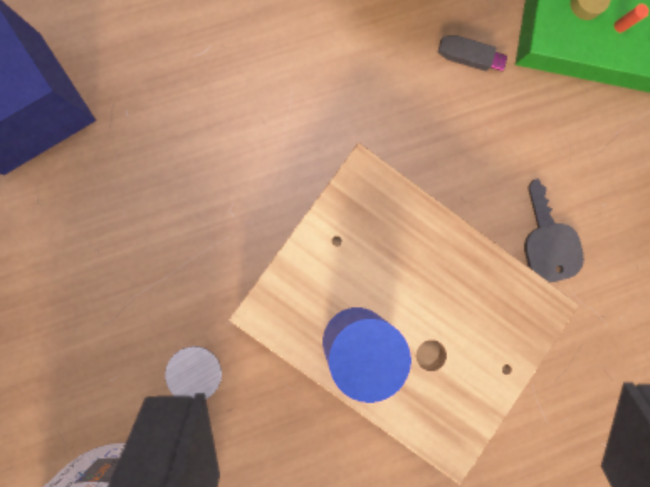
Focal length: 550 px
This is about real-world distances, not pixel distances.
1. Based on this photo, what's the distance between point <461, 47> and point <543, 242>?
10.1 cm
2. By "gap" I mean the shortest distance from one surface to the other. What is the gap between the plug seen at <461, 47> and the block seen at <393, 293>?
6.6 cm
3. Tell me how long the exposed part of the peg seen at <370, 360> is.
3.9 cm
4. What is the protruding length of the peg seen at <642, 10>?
1.6 cm
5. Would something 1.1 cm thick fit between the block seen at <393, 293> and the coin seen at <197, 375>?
yes
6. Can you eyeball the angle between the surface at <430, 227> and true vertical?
90 degrees
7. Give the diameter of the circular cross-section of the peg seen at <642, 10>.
0.6 cm
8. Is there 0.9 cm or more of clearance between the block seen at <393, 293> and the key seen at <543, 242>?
no
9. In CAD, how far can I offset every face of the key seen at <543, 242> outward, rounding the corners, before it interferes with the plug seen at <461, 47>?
5.4 cm
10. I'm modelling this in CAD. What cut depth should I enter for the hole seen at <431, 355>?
1.2 cm
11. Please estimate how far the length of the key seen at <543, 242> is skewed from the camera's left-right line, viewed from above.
76 degrees
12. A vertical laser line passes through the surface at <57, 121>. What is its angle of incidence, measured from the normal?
90 degrees
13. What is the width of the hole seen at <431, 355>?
1.3 cm
